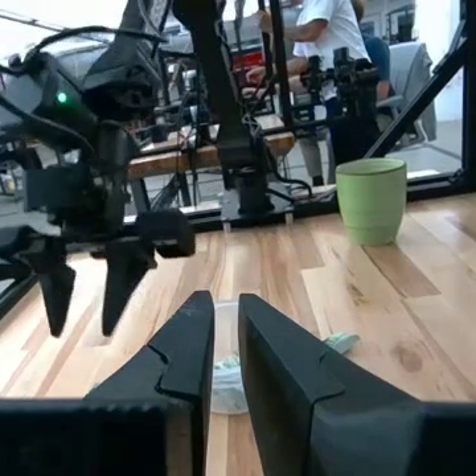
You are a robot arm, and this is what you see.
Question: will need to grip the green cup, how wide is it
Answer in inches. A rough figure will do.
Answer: About 3 in.

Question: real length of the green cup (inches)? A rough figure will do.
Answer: About 5 in.

